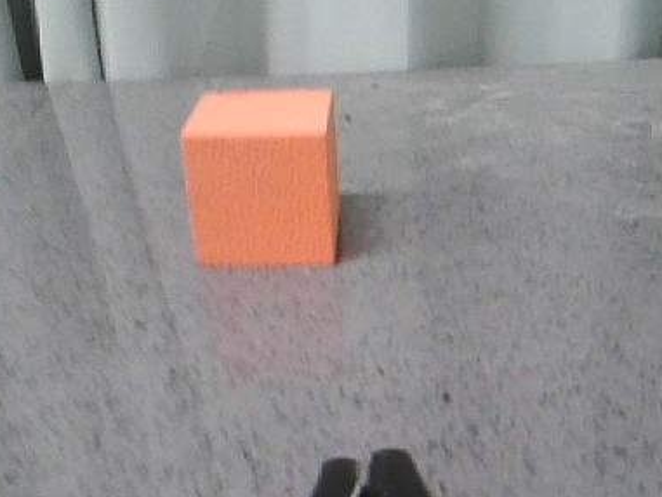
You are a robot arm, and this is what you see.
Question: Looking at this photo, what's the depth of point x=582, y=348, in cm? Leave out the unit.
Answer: 30.4

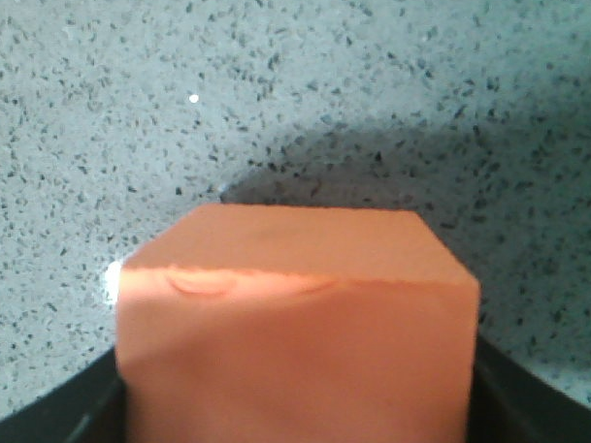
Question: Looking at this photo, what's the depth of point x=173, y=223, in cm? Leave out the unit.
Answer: 14.5

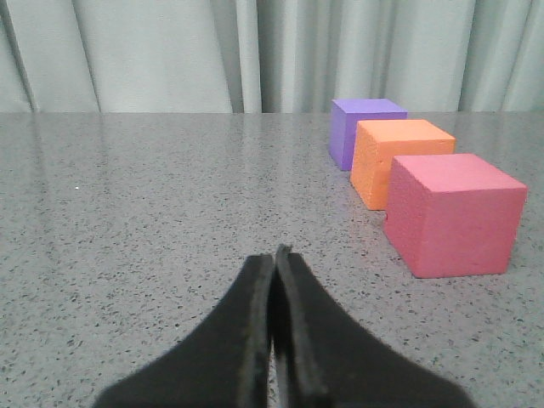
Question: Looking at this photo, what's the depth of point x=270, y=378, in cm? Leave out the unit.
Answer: 19.5

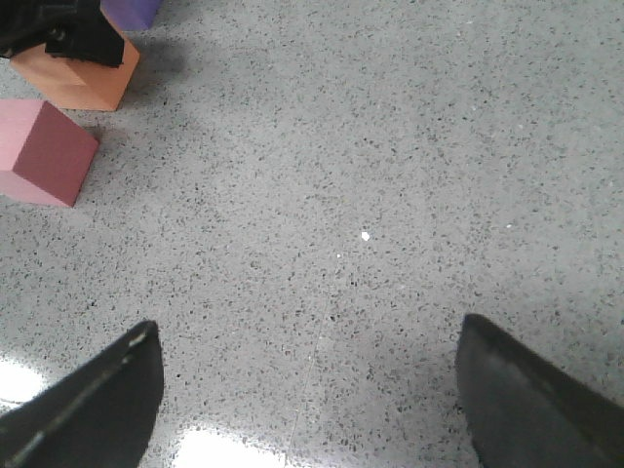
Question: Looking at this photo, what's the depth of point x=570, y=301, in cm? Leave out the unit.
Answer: 25.7

